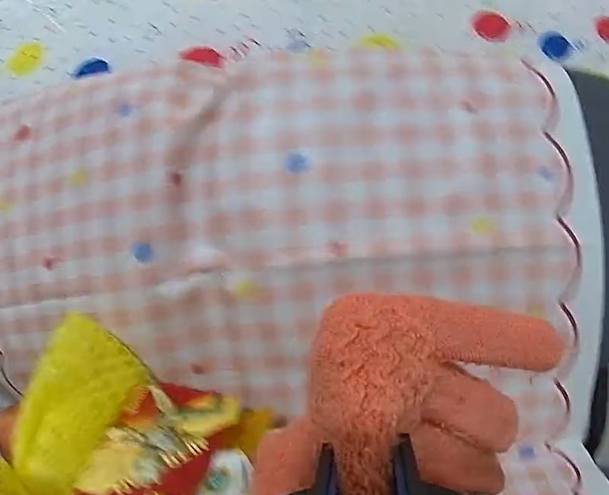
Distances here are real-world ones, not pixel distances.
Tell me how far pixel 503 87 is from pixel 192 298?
0.304 metres

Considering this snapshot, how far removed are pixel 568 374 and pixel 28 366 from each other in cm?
50.0

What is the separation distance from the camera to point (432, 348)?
13.2cm

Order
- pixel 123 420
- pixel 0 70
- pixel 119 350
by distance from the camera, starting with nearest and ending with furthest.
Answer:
pixel 123 420, pixel 119 350, pixel 0 70

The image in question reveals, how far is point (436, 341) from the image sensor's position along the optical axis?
0.135m

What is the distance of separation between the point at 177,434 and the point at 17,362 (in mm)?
215

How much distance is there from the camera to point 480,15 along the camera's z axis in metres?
0.506

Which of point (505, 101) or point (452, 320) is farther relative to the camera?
point (505, 101)

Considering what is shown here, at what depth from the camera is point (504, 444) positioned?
140 millimetres

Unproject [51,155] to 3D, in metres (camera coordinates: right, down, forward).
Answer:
(-0.223, -0.091, 0.374)

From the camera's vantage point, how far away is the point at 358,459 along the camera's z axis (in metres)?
0.107

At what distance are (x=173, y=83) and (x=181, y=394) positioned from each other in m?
0.249

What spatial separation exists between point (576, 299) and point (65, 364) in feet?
1.306

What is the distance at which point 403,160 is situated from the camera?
35.5 cm

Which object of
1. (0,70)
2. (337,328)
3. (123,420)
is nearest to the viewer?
(337,328)

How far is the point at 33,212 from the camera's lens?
0.373 metres

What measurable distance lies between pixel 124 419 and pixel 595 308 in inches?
15.15

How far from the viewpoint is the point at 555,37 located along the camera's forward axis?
518 mm

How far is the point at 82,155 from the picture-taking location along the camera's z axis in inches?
14.38

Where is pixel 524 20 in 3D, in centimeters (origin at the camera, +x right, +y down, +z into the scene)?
(26.4, -30.5, 51.0)

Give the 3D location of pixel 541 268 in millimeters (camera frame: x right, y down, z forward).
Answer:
(186, 11, 342)

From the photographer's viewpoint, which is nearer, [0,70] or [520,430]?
[520,430]

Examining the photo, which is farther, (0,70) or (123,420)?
(0,70)
